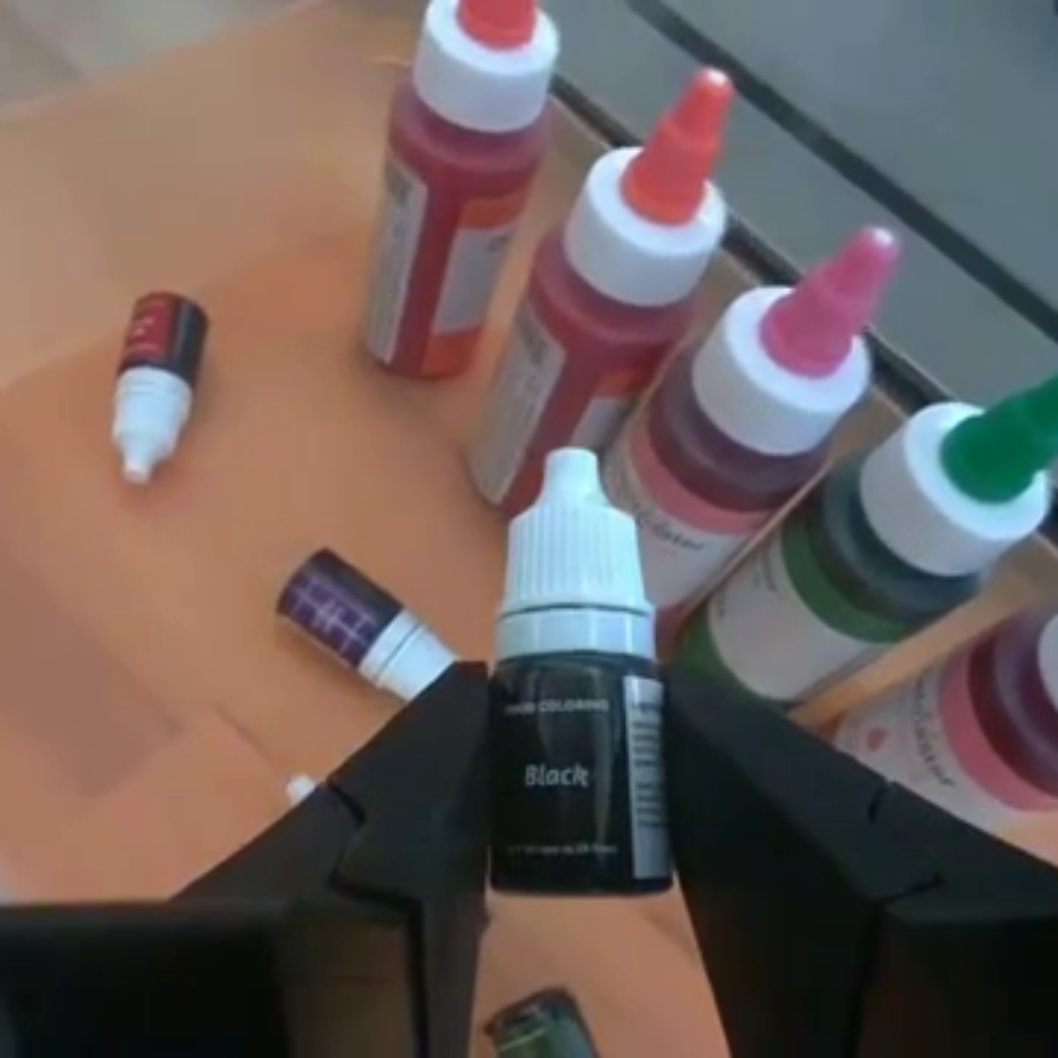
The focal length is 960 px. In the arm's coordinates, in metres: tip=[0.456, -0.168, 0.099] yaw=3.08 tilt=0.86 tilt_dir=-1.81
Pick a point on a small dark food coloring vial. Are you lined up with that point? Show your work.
Small dark food coloring vial: pixel (574, 706)
Going straight down, the gripper lands at: (574, 696)
Gap right in the picture ≈ -0.004 m
Gap up in the picture ≈ -0.005 m
Picture right, in the arm's axes = (cos(yaw), sin(yaw)) = (cos(3.08), sin(3.08)) = (-0.998, 0.062)
Picture up, in the arm's axes = (-sin(yaw), cos(yaw)) = (-0.062, -0.998)
Move = gap right * picture right + gap up * picture up = -0.004 * (-0.998, 0.062) + (-0.005) * (-0.062, -0.998) = (0.004, 0.005) m
Target = tip + move = (0.456, -0.168) + (0.004, 0.005) = (0.460, -0.163) m
Distance to move = sqrt(0.004^2 + 0.005^2) = 0.006 m
Lined up (within 0.02 m)? 0.006 < 0.02, so yes
